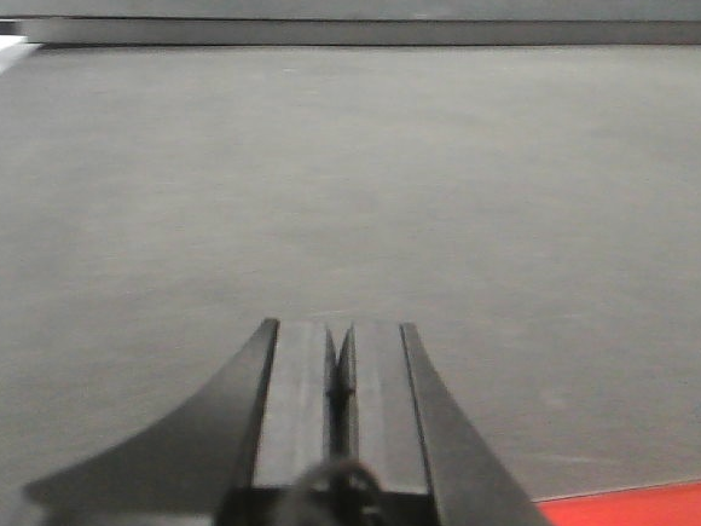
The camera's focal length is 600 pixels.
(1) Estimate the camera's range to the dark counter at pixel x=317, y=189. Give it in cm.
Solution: 50.0 cm
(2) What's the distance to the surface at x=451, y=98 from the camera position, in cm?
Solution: 74.9 cm
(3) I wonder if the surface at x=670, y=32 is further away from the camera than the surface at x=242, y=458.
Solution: yes
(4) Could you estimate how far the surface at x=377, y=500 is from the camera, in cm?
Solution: 7.5 cm
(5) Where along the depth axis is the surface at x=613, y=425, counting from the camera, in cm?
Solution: 27.7 cm
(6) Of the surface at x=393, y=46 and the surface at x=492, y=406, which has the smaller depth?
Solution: the surface at x=492, y=406
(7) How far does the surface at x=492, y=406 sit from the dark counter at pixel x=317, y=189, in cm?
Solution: 26.7 cm
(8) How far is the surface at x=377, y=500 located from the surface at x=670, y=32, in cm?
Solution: 130.1 cm
